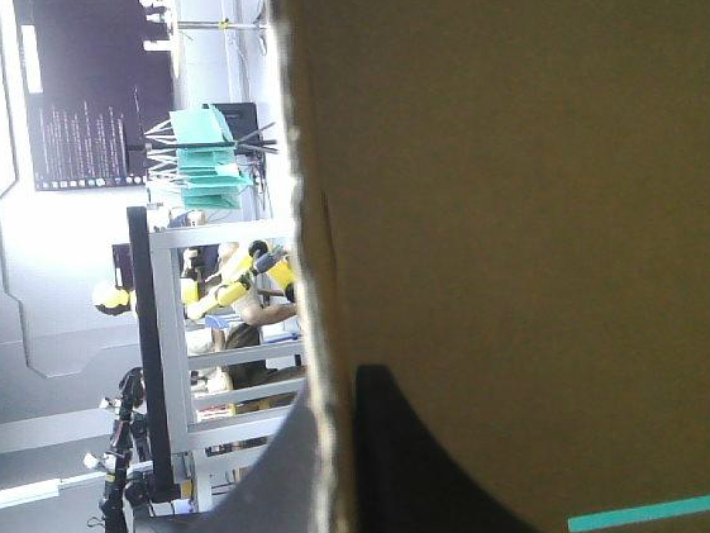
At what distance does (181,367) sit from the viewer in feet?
6.603

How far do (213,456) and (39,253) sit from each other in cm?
439.8

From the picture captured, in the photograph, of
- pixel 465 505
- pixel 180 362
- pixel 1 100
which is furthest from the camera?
pixel 1 100

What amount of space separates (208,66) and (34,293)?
2.675 m

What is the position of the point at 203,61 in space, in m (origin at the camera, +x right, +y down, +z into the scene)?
(-1.412, -1.912, 5.768)

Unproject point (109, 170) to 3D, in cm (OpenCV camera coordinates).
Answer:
(-225.6, -88.7, 572.0)

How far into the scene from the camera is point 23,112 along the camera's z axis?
5.481 m

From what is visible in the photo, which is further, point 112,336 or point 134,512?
point 112,336

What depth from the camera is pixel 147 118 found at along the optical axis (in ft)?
18.786

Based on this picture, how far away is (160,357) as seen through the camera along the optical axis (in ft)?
6.334

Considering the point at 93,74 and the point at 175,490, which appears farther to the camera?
the point at 93,74

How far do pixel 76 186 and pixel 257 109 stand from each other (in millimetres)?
1814

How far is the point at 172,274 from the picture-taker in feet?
6.400

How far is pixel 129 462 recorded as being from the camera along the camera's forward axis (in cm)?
220.0

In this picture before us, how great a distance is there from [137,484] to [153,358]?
486 mm

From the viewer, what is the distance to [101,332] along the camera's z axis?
610.9 centimetres

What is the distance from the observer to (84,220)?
584.1cm

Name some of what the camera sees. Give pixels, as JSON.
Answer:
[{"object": "board", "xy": [514, 228]}]
